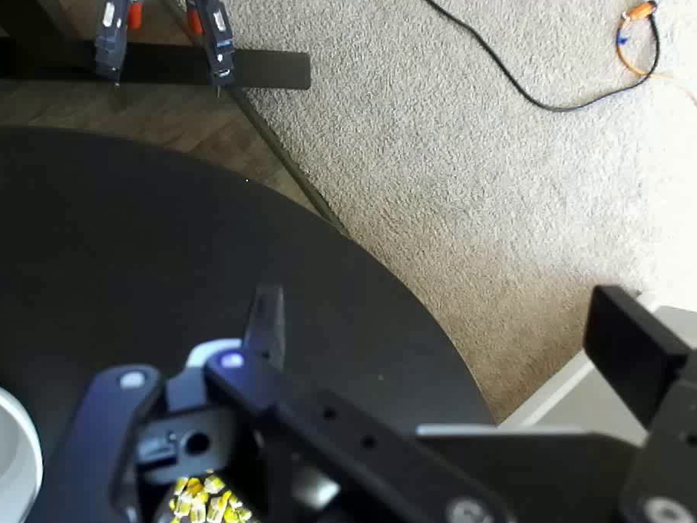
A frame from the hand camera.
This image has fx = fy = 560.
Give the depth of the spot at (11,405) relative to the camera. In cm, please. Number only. 45.4
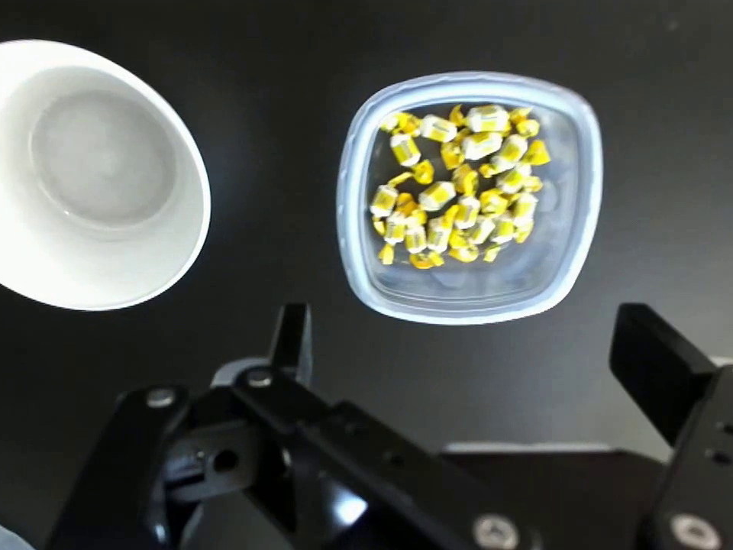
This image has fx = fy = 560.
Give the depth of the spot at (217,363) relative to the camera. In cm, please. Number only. 47.5
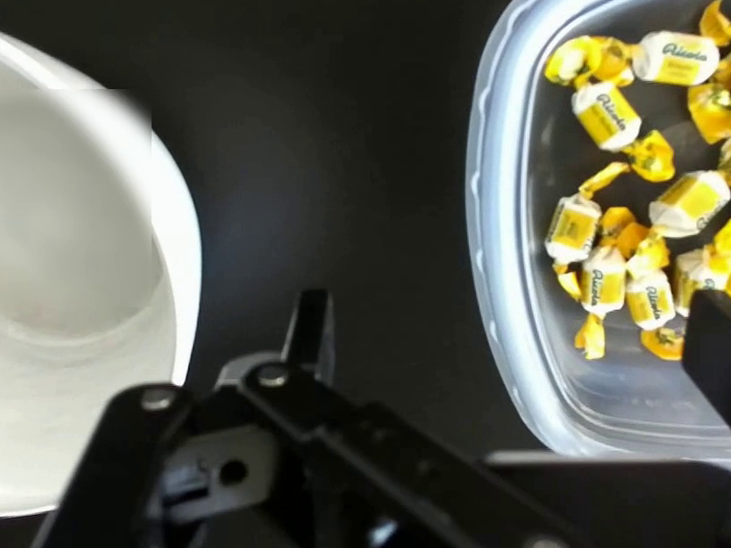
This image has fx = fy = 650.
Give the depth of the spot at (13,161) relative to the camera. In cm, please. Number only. 25.4
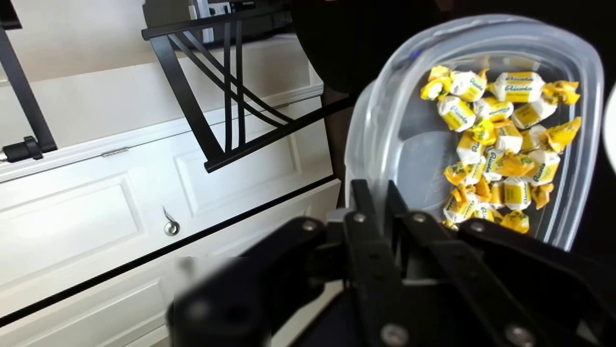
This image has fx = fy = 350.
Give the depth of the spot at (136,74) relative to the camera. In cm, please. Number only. 123.9
